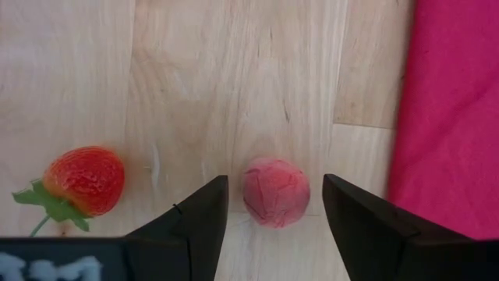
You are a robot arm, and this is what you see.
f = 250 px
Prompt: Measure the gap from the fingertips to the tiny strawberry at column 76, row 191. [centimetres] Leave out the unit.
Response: 7.4

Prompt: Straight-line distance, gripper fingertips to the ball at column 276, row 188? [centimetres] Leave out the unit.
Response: 0.4

